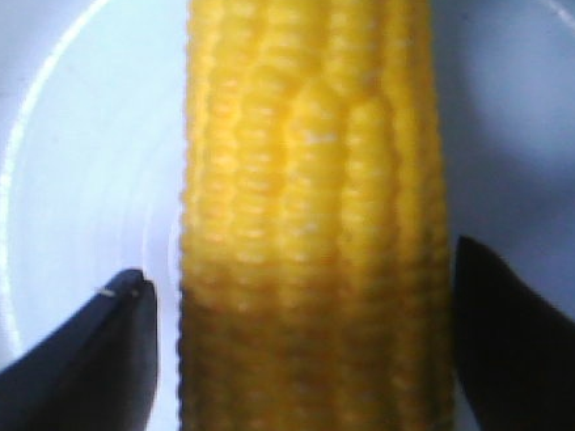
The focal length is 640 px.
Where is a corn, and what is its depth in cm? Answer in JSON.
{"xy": [316, 359], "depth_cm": 9.6}
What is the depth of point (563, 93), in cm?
12.4
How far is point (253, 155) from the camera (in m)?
0.100
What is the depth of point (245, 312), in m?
0.098
